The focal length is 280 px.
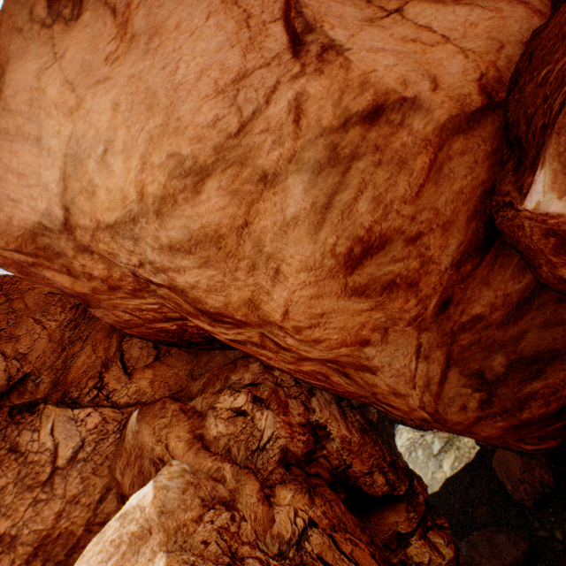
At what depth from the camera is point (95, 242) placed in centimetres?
758

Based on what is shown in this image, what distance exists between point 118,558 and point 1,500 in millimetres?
7545

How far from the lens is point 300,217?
6180 mm

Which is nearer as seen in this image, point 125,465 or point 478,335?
point 478,335

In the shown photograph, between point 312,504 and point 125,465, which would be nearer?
point 312,504

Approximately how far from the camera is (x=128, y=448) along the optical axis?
39.5 feet

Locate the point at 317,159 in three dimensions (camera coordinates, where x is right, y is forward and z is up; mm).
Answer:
(742, 6168, 2689)

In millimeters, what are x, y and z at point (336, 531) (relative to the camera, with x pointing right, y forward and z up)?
(1744, 9227, -8088)

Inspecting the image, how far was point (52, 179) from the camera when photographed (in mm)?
7176

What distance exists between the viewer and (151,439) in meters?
11.4

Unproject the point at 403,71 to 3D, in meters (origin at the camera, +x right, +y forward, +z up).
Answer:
(2.48, 5.82, 4.36)

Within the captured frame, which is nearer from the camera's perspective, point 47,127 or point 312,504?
point 47,127

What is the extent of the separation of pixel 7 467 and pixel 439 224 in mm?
18233

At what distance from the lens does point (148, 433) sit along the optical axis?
1153cm

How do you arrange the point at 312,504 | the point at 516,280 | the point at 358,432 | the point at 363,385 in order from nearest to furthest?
the point at 516,280 < the point at 363,385 < the point at 312,504 < the point at 358,432

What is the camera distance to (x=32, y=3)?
7527mm

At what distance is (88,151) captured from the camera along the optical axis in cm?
659

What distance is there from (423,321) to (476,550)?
23335mm

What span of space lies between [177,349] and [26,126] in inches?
533

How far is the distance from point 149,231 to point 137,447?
9.90m

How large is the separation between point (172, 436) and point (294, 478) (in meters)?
5.03

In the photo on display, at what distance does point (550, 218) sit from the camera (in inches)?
196

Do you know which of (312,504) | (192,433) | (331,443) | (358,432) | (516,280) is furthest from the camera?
(358,432)
